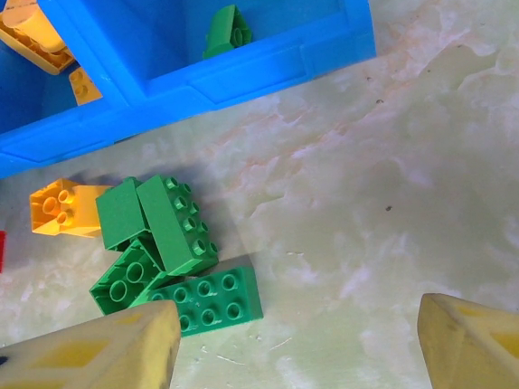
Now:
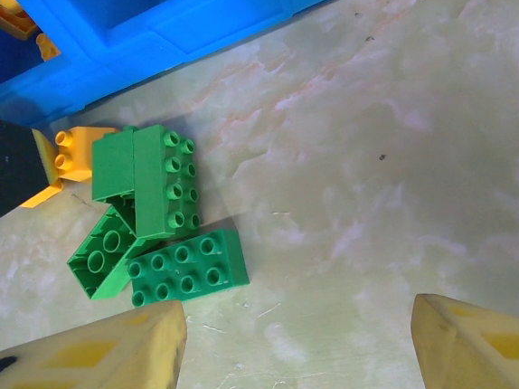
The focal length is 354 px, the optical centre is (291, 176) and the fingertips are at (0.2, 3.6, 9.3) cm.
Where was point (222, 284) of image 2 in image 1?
[240, 318]
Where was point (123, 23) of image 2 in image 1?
[163, 75]
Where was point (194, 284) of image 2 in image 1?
[215, 317]
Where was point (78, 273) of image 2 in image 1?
[100, 301]
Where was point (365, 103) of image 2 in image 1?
[374, 159]
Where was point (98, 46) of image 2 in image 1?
[138, 95]
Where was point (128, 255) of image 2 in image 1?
[151, 286]
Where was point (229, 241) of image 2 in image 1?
[247, 278]
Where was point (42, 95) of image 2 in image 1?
[77, 133]
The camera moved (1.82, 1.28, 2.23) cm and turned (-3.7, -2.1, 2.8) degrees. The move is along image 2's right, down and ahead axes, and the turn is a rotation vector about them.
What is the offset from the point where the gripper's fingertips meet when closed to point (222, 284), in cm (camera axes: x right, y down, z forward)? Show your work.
Same point in image 1: (240, 318)
Lens distortion: small
Corrected for the turn = (240, 318) rotated by (3.7, 2.1, -2.8) degrees = (260, 293)
Disparity in x = 260 - 222 = 38 px
Pixels from centre = 260 - 291 = -31 px
Depth = (focal length × move right - pixels from centre × move ahead) / disparity = (354 × 1.82 - (-31) × 2.23) / 38 = (644.28 - (-69.13)) / 38 = 713.41 / 38 = 18.8 cm
Right of the camera = (x - centre x) × depth / focal length = (222 - 291) × 18.8 / 354 = -3.7 cm
Down from the camera = (y - centre y) × depth / focal length = (284 - 176) × 18.8 / 354 = 5.7 cm
From the fingertips = (right, down, depth) - fingertips = (-3.7, 5.7, 18.8) - (0.2, 3.6, 9.3) = (-3.9, 2.1, 9.5) cm
Between the fingers? no
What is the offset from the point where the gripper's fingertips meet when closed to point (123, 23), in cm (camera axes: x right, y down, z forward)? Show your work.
Same point in image 1: (163, 75)
Lens distortion: small
Corrected for the turn = (163, 75) rotated by (3.7, 2.1, -2.8) degrees = (170, 57)
Disparity in x = 170 - 123 = 47 px
Pixels from centre = 170 - 291 = -121 px
Depth = (focal length × move right - pixels from centre × move ahead) / disparity = (354 × 1.82 - (-121) × 2.23) / 47 = (644.28 - (-269.83)) / 47 = 914.11 / 47 = 19.4 cm
Right of the camera ≈ -9.4 cm
Down from the camera ≈ -8.6 cm
From the fingertips = (right, down, depth) - fingertips = (-9.4, -8.6, 19.4) - (0.2, 3.6, 9.3) = (-9.6, -12.2, 10.1) cm
Between the fingers? no
